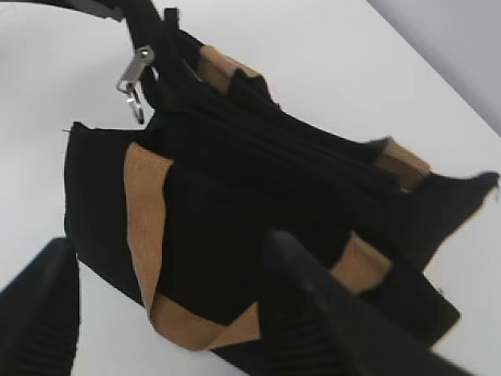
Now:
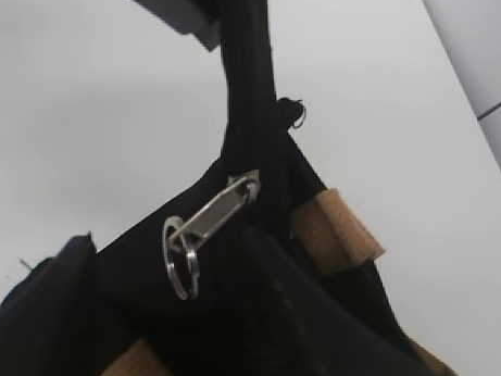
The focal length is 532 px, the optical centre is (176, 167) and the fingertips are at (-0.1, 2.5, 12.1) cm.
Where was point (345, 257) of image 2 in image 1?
[224, 77]
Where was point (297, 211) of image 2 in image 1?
[197, 65]
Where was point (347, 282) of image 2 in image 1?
[233, 91]
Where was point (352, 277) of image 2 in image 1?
[233, 86]
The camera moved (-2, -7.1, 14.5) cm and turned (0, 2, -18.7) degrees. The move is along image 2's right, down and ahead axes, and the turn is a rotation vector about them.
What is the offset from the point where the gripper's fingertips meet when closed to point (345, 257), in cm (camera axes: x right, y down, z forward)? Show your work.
In image 1: (224, 77)
Lens distortion: small
With the camera's turn undone = (224, 77) rotated by (0, -2, 18.7) degrees = (232, 94)
Disparity in y = 94 - 257 = -163 px
Pixels from centre = 94 - 167 = -73 px
Depth = (focal length * move down - pixels from centre * move ahead) / disparity = (532 * (-7.1) - (-73) * 14.5) / (-163) = (-3777.2 - (-1058.5)) / (-163) = -2718.7 / (-163) = 16.7 cm
Right of the camera = (x - centre x) * depth / focal length = (345 - 176) * 16.7 / 532 = 5.3 cm
Down from the camera = (y - centre y) * depth / focal length = (257 - 167) * 16.7 / 532 = 2.8 cm
From the fingertips = (right, down, depth) - fingertips = (5.3, 2.8, 16.7) - (-0.1, 2.5, 12.1) = (5.4, 0.3, 4.6) cm
Would closing now pinch that exact spot? no
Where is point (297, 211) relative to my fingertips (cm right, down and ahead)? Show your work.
In image 1: (197, 65)
Lens distortion: small
With the camera's turn undone = (197, 65) rotated by (0, -2, 18.7) degrees = (210, 74)
Disparity in y = 74 - 211 = -137 px
Pixels from centre = 74 - 167 = -93 px
Depth = (focal length * move down - pixels from centre * move ahead) / disparity = (532 * (-7.1) - (-93) * 14.5) / (-137) = (-3777.2 - (-1348.5)) / (-137) = -2428.7 / (-137) = 17.7 cm
Right of the camera = (x - centre x) * depth / focal length = (297 - 176) * 17.7 / 532 = 4.0 cm
Down from the camera = (y - centre y) * depth / focal length = (211 - 167) * 17.7 / 532 = 1.5 cm
From the fingertips = (right, down, depth) - fingertips = (4.0, 1.5, 17.7) - (-0.1, 2.5, 12.1) = (4.1, -1.0, 5.6) cm
Would closing now pinch that exact spot? no
